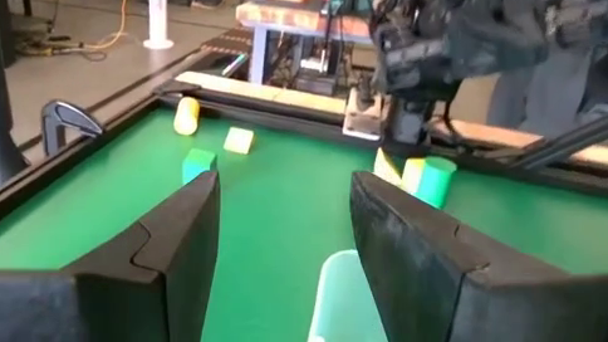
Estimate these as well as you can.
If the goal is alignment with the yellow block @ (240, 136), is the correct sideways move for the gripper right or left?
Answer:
left
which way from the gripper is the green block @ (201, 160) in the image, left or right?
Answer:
left
